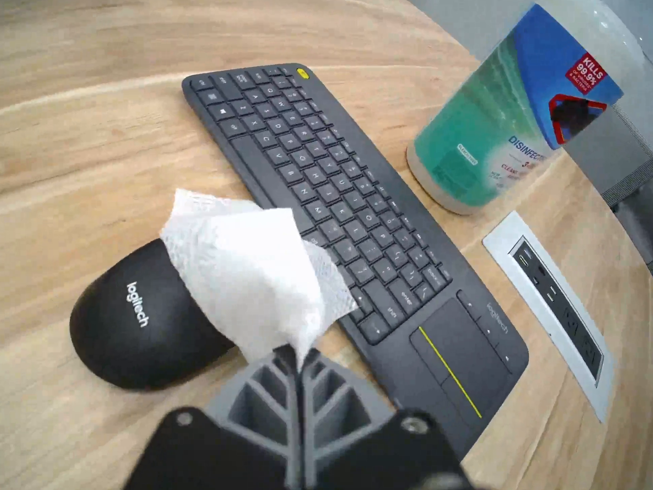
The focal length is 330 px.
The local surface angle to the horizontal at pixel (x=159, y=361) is 45 deg.
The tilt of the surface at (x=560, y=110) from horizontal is 88 deg.
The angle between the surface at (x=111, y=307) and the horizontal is 30 deg.
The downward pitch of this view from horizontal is 48 deg.
